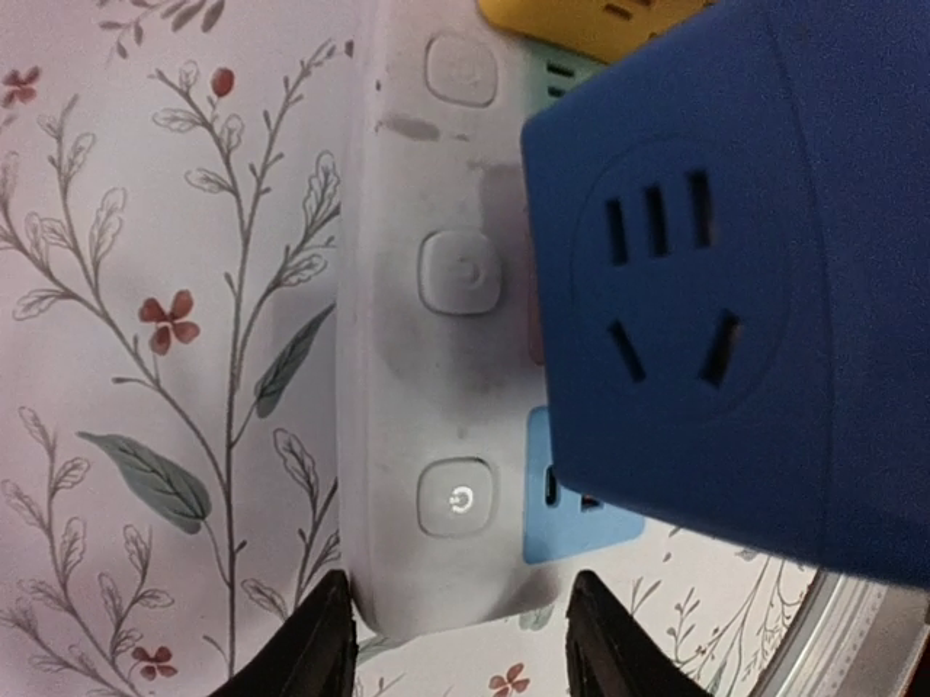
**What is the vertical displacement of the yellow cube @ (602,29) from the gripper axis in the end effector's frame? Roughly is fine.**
11 centimetres up.

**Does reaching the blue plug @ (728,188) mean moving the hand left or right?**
Right.

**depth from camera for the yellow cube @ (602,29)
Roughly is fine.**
9 centimetres.

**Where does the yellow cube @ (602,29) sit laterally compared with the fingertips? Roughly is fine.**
3 centimetres to the right.

